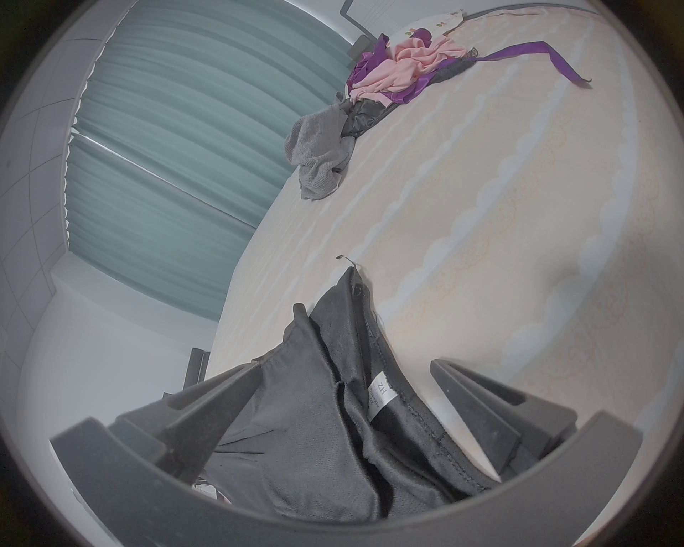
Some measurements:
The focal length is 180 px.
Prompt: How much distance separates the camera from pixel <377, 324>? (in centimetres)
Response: 13.3 centimetres

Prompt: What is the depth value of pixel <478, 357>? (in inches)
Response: 3.0 inches

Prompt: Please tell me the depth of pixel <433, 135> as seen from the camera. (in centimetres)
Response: 16.7 centimetres

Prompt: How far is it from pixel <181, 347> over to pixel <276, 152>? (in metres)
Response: 2.405 metres

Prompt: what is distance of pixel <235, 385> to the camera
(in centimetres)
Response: 6.5 centimetres

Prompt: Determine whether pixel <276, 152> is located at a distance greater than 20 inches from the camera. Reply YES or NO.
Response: YES

